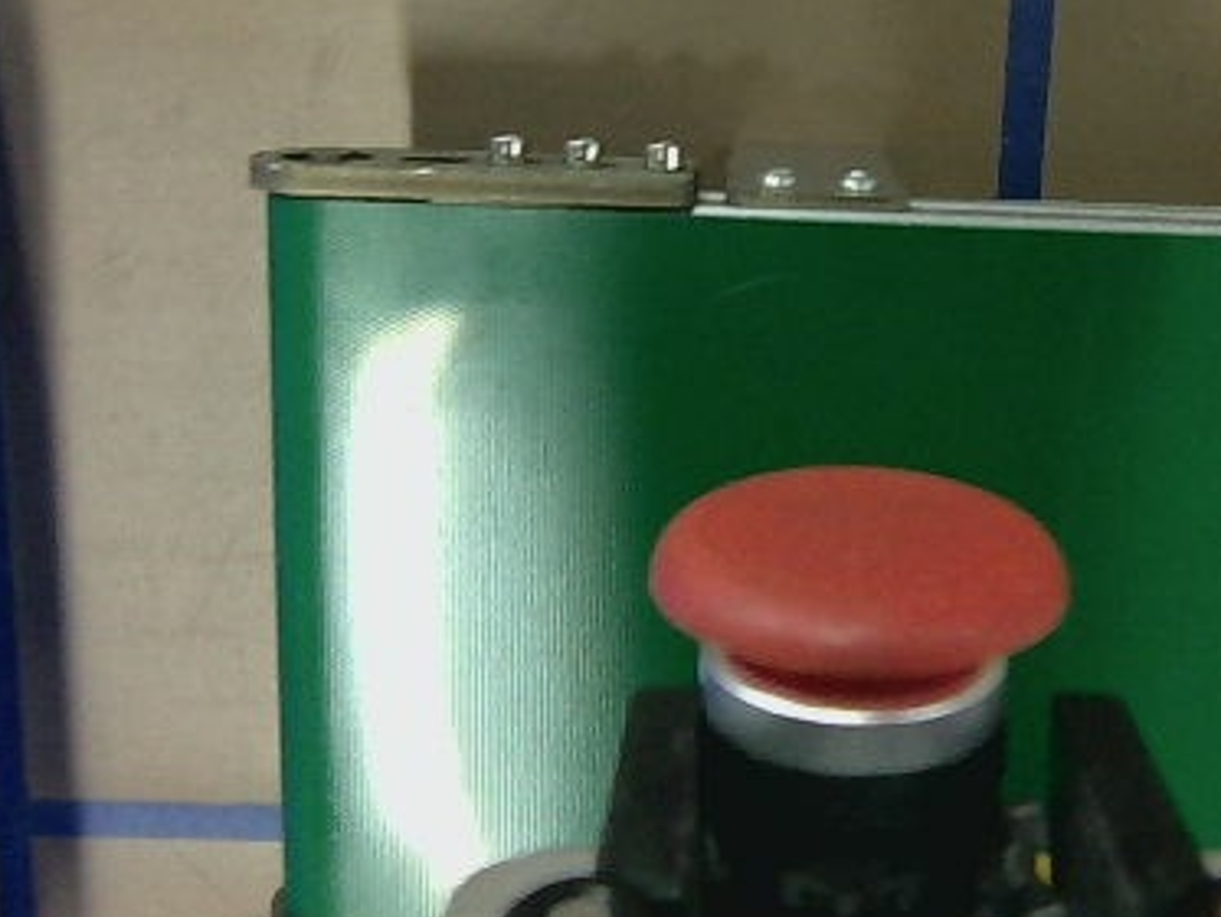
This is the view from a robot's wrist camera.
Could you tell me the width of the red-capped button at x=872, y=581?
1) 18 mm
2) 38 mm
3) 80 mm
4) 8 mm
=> 2) 38 mm
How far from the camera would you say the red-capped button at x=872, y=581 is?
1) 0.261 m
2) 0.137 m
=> 2) 0.137 m
